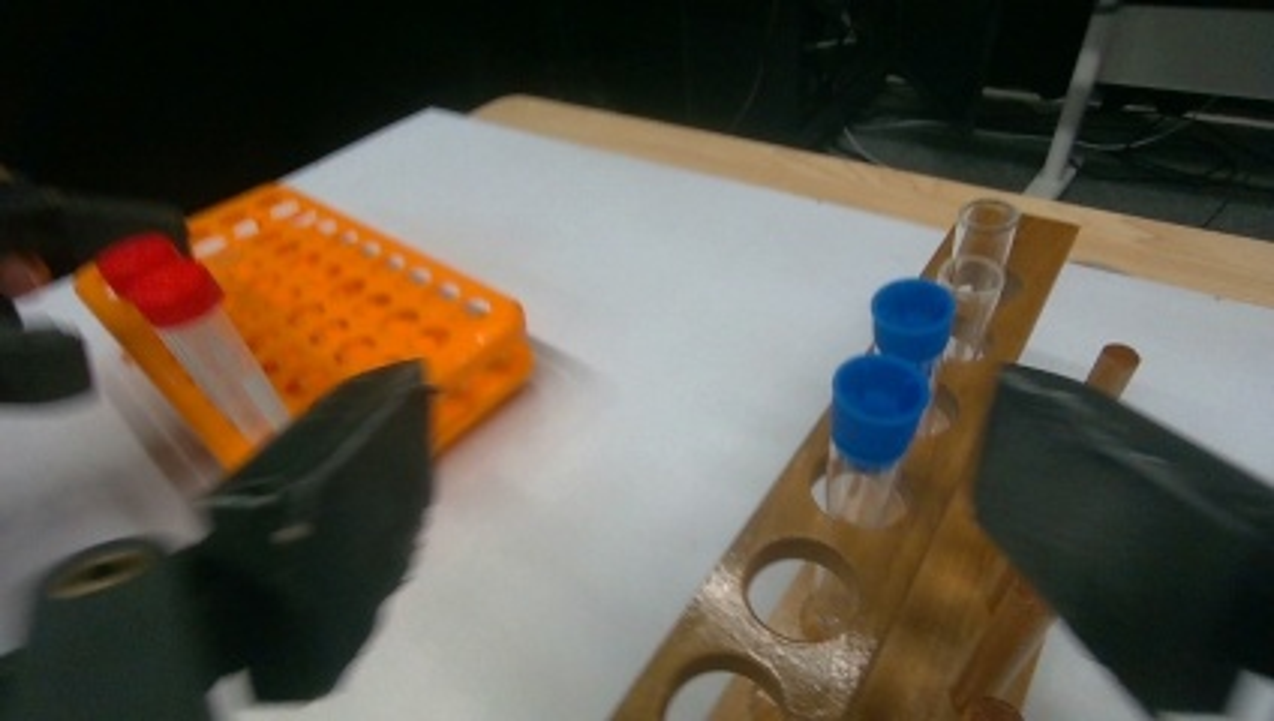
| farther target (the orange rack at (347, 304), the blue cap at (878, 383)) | The orange rack. |
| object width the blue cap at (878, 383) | 1.5 cm. |
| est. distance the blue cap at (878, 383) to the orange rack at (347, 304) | 25.1 cm. |
